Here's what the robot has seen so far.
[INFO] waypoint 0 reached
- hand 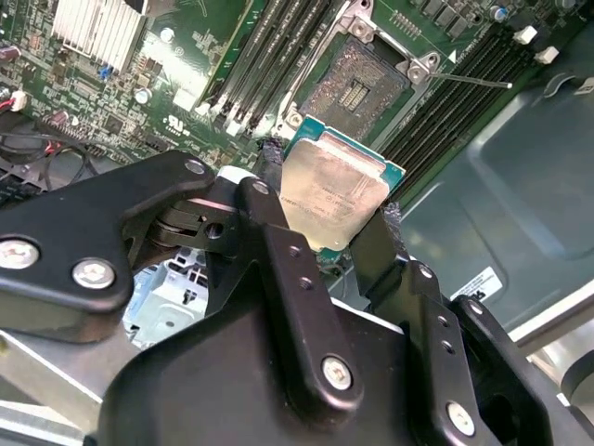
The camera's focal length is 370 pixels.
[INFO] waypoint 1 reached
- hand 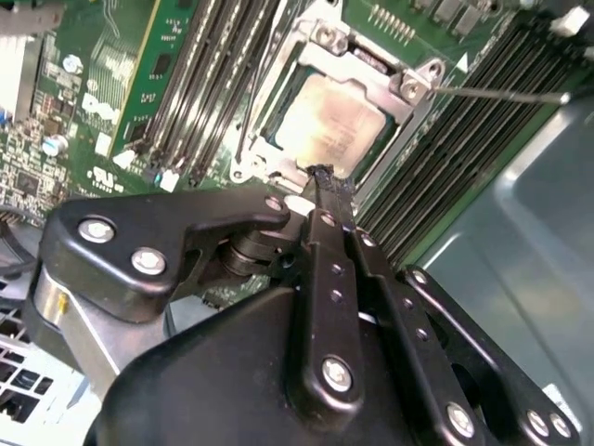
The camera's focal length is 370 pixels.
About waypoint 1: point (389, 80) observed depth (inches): 6.6
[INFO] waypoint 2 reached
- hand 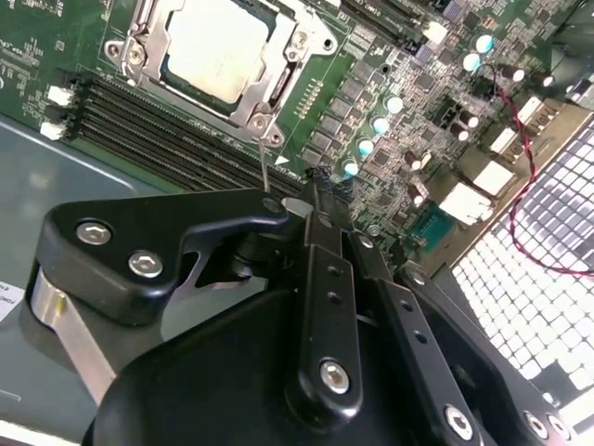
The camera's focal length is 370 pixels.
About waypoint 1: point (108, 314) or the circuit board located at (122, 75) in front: point (108, 314)
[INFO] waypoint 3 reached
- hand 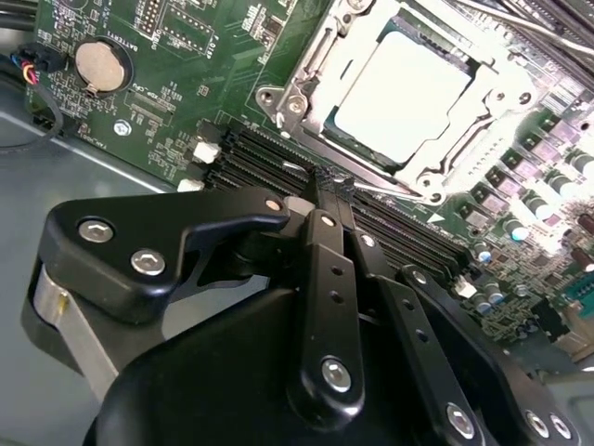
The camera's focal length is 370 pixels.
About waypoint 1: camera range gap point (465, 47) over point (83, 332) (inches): 3.8
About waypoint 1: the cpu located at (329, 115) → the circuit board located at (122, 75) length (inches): 4.0
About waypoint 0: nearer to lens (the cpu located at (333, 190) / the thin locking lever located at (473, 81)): cpu
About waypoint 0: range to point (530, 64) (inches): 9.1
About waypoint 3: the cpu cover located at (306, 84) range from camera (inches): 5.9
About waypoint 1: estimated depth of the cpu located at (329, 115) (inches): 6.8
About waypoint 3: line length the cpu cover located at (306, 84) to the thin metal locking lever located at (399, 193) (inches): 2.7
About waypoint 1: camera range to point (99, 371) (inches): 2.6
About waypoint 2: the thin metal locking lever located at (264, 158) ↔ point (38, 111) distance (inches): 5.1
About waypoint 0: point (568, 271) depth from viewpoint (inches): 6.3
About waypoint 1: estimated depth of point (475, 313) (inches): 6.6
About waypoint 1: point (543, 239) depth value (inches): 6.1
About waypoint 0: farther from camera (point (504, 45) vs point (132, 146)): point (132, 146)
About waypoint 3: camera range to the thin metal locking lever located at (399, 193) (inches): 7.1
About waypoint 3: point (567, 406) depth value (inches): 6.7
